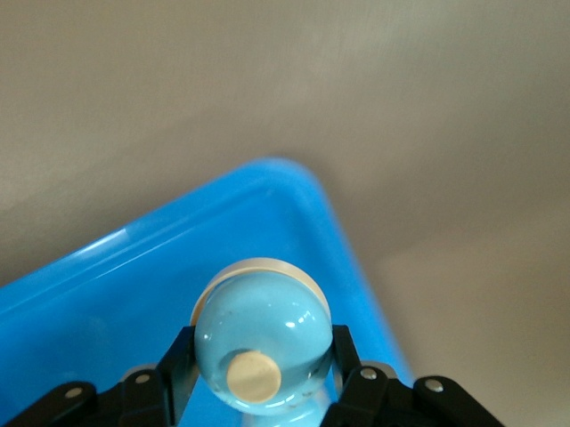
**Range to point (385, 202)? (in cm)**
25.0 centimetres

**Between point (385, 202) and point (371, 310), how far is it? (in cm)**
7.7 centimetres

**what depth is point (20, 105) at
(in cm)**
21.2 centimetres

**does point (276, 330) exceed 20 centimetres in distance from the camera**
No

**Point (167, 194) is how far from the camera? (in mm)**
233 millimetres

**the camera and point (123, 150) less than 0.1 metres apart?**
No

